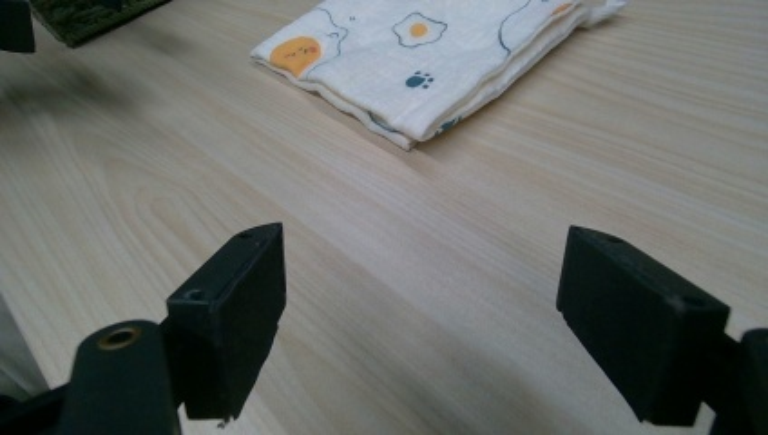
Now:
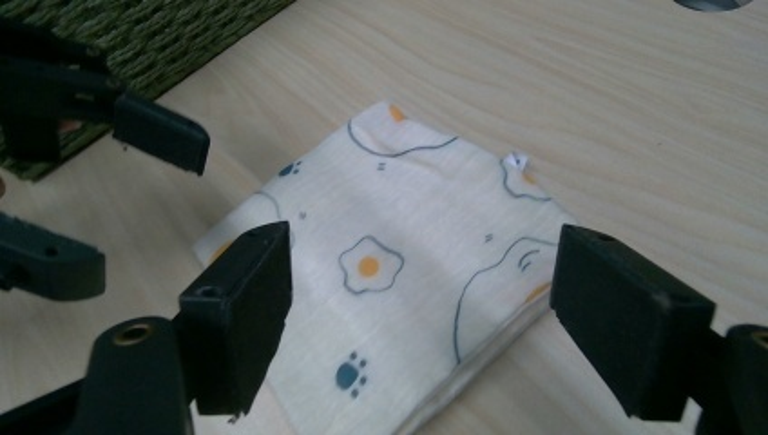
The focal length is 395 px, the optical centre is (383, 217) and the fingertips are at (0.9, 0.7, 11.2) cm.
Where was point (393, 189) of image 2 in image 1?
out of view
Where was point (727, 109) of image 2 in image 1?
out of view
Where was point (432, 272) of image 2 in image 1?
[472, 25]
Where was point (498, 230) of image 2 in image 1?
out of view
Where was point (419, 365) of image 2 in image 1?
[475, 62]
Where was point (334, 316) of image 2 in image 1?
[394, 59]
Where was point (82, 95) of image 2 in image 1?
out of view
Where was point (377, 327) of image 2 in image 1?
[433, 58]
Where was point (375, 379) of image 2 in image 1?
[440, 77]
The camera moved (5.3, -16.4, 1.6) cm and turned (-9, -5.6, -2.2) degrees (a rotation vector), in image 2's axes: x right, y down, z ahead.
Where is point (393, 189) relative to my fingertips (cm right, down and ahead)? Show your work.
Same point in image 1: out of view, so can't triangulate
Depth by eye ~ 20.2 cm
Right of the camera = (x - centre x) * depth / focal length = (393 - 383) * 20.2 / 395 = 0.5 cm
Down from the camera = (y - centre y) * depth / focal length = (189 - 217) * 20.2 / 395 = -1.4 cm
Offset = (right, down, depth) - fingertips = (0.5, -1.4, 20.2) - (0.9, 0.7, 11.2) = (-0.4, -2.1, 9.0) cm
Between the fingers? no
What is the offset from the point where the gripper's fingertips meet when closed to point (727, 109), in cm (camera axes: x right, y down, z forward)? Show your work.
Same point in image 1: out of view, so can't triangulate
Depth by eye ~ 20.5 cm
Right of the camera = (x - centre x) * depth / focal length = (727 - 383) * 20.5 / 395 = 17.9 cm
Down from the camera = (y - centre y) * depth / focal length = (109 - 217) * 20.5 / 395 = -5.6 cm
Offset = (right, down, depth) - fingertips = (17.9, -5.6, 20.5) - (0.9, 0.7, 11.2) = (17.0, -6.3, 9.3) cm
Between the fingers? no
